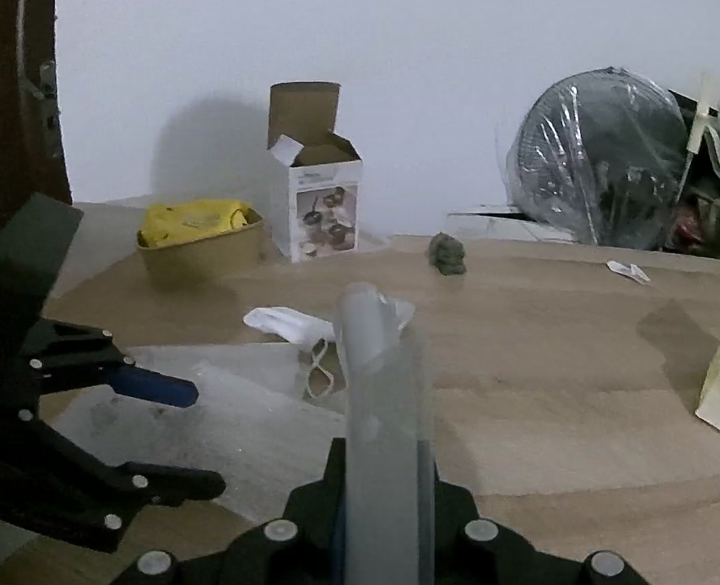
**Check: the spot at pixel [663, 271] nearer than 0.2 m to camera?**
No.

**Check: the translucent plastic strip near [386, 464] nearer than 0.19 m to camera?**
Yes.

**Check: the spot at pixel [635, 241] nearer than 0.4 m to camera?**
No.

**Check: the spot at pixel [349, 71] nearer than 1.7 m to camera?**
Yes.

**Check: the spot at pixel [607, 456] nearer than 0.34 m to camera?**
Yes.

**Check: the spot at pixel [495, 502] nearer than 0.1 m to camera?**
No.

